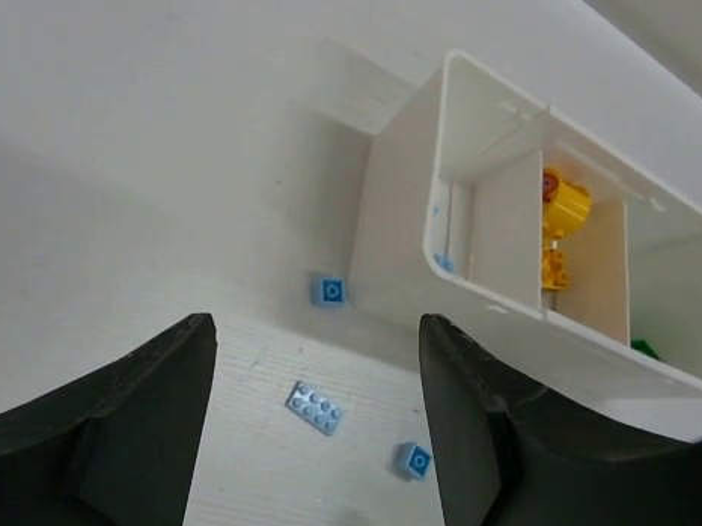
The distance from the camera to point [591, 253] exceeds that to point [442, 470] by 12.3 in.
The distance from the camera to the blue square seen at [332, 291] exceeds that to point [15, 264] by 3.1 in.
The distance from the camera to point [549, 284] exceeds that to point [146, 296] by 5.2 in.
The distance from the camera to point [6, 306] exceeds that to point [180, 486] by 5.6 in.
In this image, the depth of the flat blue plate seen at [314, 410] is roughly 12.6 in.
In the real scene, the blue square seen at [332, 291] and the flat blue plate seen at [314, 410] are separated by 2.7 in, point to point.
